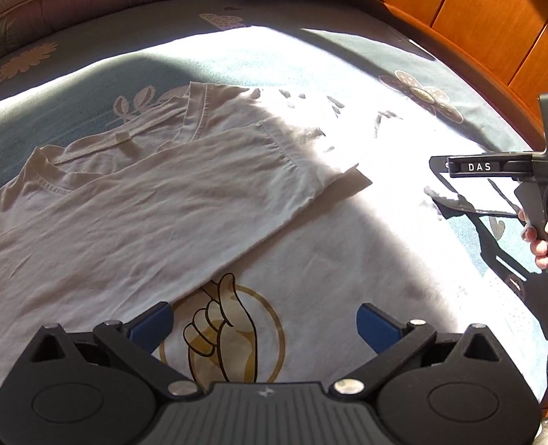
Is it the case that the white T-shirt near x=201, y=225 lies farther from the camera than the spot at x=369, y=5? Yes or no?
No

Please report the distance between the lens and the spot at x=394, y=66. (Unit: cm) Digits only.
44.1

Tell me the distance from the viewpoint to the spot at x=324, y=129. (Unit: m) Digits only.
0.274

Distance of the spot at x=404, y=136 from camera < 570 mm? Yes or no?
Yes

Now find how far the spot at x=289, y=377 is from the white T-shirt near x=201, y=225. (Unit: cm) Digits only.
11.8

